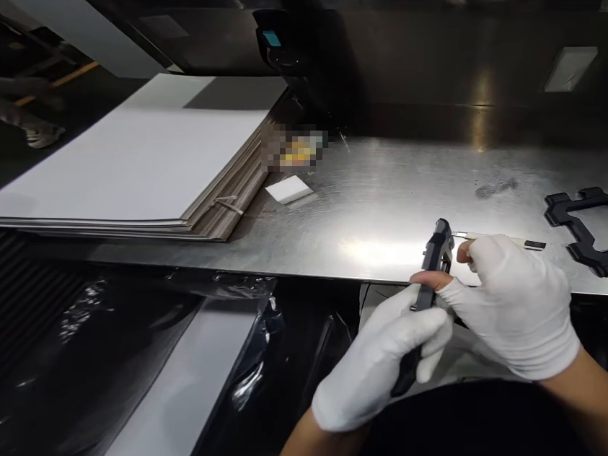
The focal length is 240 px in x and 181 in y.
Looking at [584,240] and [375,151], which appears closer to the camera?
[584,240]

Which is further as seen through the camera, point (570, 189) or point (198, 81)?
point (198, 81)

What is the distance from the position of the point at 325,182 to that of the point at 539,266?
0.437 meters

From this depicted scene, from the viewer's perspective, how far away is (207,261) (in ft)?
1.706

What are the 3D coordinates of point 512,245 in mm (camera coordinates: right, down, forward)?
(145, 21, 137)

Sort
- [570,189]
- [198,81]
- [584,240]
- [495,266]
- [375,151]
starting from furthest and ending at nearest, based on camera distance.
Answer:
[198,81], [375,151], [570,189], [584,240], [495,266]

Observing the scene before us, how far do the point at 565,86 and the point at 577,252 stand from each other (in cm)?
45.3

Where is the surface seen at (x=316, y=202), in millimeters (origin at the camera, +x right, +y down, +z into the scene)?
(18, -62, 488)

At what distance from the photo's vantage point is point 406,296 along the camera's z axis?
0.678 ft

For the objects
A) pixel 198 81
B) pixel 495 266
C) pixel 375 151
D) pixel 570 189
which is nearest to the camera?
pixel 495 266

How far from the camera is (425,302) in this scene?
0.634ft

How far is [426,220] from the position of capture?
35.8 cm

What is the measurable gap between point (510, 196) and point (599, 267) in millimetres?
198

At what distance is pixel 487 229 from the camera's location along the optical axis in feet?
0.975

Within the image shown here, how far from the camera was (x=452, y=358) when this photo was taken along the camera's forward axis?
34.9 centimetres

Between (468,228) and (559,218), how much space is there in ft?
0.499

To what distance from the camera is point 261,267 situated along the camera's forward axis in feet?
1.538

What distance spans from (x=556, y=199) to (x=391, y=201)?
0.293 metres

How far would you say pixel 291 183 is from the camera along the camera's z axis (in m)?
0.509

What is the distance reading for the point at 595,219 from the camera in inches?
8.43

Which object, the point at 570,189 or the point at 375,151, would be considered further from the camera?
the point at 375,151

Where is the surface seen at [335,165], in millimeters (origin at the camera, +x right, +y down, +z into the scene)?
(53, -173, 531)

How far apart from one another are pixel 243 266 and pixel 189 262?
0.090 metres
